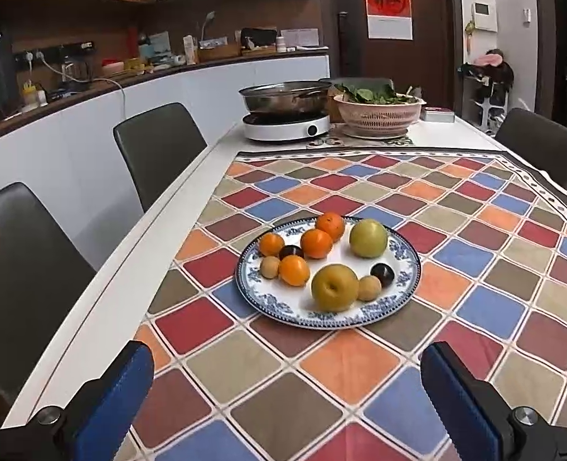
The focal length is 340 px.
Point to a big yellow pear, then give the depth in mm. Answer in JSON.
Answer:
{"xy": [334, 287], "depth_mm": 323}

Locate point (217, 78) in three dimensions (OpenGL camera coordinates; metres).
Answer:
(-0.407, 0.934, -1.941)

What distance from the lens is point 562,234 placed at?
427 mm

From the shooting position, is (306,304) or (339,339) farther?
(306,304)

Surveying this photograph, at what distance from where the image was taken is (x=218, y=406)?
0.848 feet

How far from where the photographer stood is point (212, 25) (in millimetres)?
1995

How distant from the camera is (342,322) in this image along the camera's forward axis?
31.5cm

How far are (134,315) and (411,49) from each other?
8.297ft

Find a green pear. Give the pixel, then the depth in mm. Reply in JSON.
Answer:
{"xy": [368, 237], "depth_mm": 404}

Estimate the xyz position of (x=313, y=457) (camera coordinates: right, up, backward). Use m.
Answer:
(0.022, -0.166, -0.211)

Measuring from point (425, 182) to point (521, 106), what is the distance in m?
1.785

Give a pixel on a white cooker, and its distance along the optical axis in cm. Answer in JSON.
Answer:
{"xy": [286, 128], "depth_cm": 86.7}

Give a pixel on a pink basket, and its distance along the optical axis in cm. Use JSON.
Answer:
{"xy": [378, 113], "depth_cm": 81.2}

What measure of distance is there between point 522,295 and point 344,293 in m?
0.223

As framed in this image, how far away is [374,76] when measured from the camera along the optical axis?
2.277 metres

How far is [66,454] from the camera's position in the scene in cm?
5.2

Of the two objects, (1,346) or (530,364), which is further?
(1,346)

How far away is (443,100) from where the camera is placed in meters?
2.283

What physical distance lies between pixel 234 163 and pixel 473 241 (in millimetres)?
562

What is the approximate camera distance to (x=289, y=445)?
222mm

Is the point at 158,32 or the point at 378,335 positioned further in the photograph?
the point at 158,32

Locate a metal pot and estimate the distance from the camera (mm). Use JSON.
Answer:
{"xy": [283, 96], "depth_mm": 843}

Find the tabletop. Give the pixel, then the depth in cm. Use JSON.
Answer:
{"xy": [113, 311], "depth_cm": 37.5}
